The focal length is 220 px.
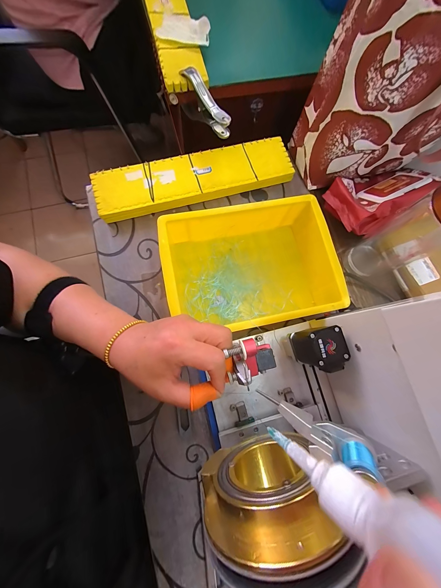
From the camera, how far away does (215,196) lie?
39.6 cm

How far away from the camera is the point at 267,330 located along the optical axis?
1.111 ft

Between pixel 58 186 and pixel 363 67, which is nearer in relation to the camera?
pixel 363 67

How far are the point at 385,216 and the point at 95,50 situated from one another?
879 mm

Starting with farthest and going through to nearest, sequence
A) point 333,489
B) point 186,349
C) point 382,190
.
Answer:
point 382,190 → point 186,349 → point 333,489

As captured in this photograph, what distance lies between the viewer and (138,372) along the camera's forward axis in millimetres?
210

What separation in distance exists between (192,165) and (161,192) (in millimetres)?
78

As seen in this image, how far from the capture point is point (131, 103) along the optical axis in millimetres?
742

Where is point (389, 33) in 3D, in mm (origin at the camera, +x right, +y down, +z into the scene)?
(182, -281, 234)

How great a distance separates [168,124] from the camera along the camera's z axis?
4.221ft

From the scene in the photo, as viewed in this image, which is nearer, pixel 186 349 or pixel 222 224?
pixel 186 349

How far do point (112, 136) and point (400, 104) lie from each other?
5.026 ft

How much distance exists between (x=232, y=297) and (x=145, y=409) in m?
0.212

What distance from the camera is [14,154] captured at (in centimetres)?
126.2

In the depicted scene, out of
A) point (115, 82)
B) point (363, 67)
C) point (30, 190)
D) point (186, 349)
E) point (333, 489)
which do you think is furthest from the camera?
point (30, 190)

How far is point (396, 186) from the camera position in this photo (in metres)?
0.372

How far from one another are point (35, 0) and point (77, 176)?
28.82 inches

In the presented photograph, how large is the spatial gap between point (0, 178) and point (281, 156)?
1.706 m

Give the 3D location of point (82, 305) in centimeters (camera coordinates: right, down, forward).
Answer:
(-16.3, 1.4, 25.6)

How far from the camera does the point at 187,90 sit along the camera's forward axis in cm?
36.2

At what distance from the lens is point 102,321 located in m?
0.245

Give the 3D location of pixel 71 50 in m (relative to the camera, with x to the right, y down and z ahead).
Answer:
(-0.405, -0.663, 0.589)

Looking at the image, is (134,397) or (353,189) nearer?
(134,397)
